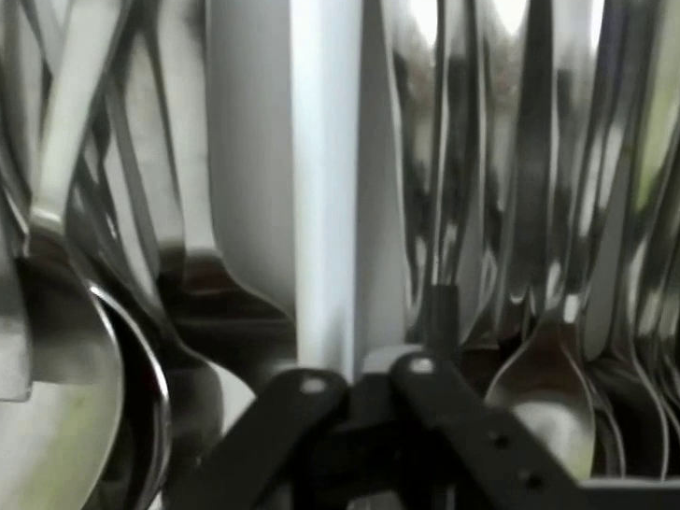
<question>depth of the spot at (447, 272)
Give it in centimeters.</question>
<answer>18.5 cm, roughly.</answer>
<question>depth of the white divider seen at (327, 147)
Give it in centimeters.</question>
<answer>15.0 cm, roughly.</answer>
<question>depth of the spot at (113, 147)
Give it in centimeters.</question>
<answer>17.7 cm, roughly.</answer>
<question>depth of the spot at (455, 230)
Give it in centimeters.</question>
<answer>18.2 cm, roughly.</answer>
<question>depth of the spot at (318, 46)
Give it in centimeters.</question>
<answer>14.0 cm, roughly.</answer>
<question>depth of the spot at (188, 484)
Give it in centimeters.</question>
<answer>9.7 cm, roughly.</answer>
